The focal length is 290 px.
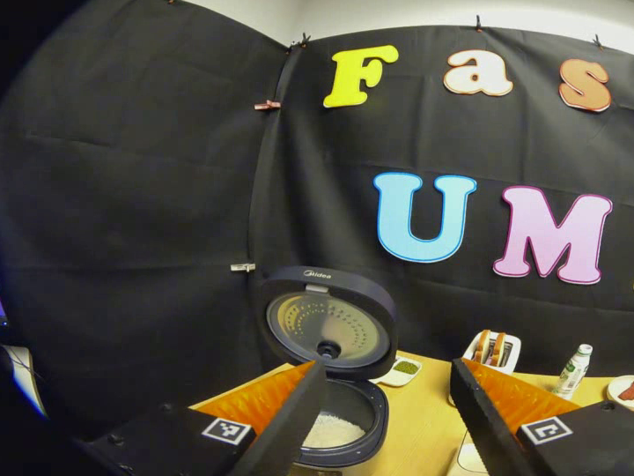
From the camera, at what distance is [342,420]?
1.502ft

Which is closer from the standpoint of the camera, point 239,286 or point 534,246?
point 534,246

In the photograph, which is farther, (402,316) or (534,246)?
(402,316)

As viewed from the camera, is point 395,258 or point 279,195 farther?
point 279,195

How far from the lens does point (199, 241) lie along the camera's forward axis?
3.203ft

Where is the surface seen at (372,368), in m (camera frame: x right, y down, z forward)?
(0.084, 0.261, 0.443)

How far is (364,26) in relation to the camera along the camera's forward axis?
3.043 feet

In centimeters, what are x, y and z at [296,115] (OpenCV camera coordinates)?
(-11.3, -57.3, 108.5)

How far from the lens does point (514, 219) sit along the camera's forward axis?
2.241ft

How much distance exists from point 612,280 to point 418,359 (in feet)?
2.272

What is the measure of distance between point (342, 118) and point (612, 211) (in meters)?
1.012

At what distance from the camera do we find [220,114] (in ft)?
3.121

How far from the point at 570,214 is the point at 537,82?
52.9 cm

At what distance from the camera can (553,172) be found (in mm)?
595

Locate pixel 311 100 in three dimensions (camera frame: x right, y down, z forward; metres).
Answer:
(-0.056, -0.642, 1.055)

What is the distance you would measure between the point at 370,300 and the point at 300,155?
849 mm

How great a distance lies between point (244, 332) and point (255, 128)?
977mm

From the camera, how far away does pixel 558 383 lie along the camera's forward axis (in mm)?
414

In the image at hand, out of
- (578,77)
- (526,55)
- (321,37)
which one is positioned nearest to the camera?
(578,77)

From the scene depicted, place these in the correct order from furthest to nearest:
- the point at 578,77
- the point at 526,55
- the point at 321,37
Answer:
the point at 321,37, the point at 526,55, the point at 578,77

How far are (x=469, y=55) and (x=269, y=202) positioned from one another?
3.362ft

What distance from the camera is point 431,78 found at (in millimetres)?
792

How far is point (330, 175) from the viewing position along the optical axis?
3.364 ft
